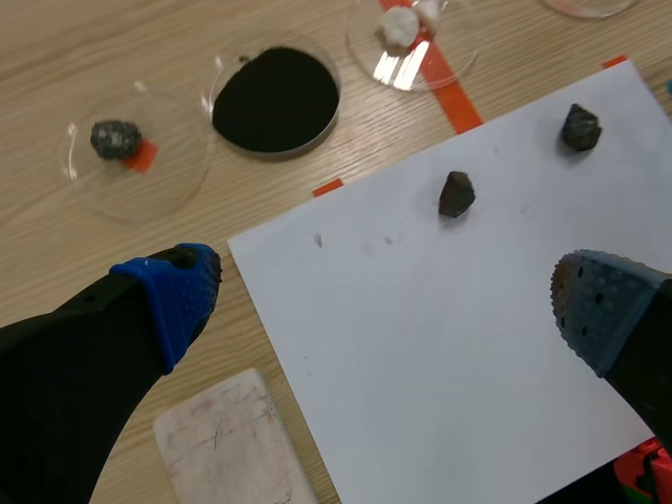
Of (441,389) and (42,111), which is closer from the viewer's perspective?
(441,389)

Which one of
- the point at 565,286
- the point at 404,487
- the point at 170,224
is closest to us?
the point at 565,286

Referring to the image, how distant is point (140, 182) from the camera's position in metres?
0.257

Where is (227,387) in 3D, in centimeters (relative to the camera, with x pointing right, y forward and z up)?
(-6.2, 22.9, -7.1)

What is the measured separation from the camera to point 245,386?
22.9 centimetres

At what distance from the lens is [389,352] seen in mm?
239

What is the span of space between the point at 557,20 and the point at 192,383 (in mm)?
340

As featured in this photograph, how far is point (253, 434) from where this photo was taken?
0.731 ft

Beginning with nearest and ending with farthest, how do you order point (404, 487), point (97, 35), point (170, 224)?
point (404, 487) → point (170, 224) → point (97, 35)

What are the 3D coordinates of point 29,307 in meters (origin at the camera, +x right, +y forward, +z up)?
(-0.182, 0.240, -0.028)

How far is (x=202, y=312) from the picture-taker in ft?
0.354

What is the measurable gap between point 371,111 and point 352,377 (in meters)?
0.168

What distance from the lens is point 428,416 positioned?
0.232 meters

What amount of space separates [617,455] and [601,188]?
0.159m

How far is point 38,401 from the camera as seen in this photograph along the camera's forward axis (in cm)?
6.1

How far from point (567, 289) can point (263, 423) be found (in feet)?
0.582

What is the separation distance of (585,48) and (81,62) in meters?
0.343

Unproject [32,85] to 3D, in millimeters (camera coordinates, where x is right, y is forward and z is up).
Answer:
(-203, 269, 115)

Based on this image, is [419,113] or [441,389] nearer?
[441,389]

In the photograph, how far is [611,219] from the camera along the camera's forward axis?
10.12 inches

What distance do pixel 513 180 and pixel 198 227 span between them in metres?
0.199

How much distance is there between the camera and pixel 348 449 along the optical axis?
22.7 centimetres

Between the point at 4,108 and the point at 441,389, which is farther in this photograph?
the point at 4,108
